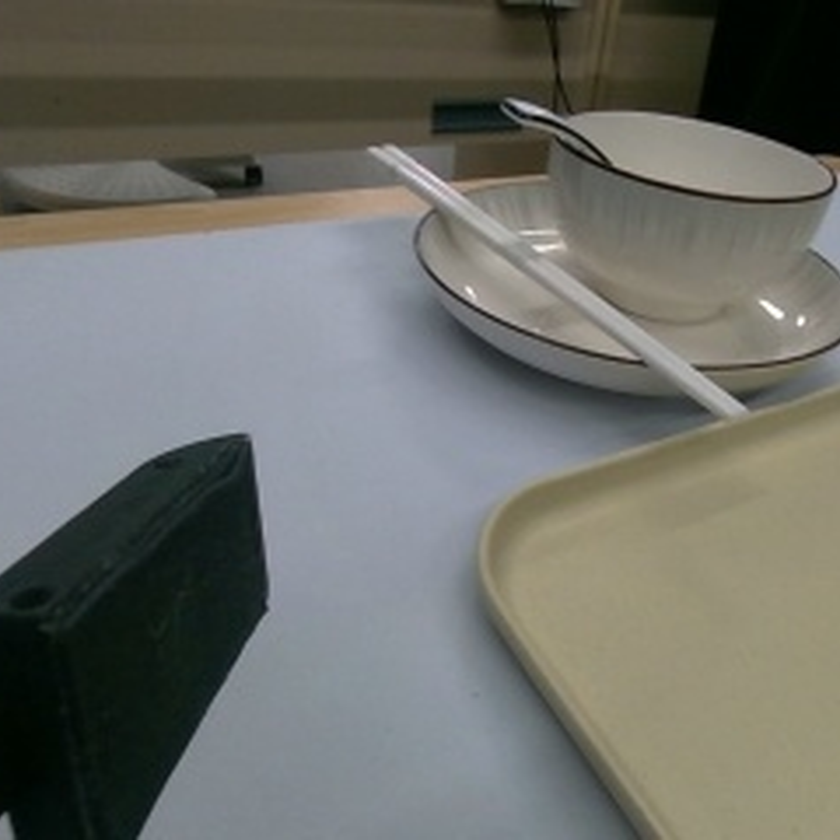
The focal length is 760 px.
The physical width of the white bowl at (687,218) comes out to 9.6 centimeters.
The distance of the white plate at (775,330) from the white bowl at (687,218) is about 8.0 centimeters.
In camera coordinates, the white plate at (775,330) has a depth of 31.7 centimeters.
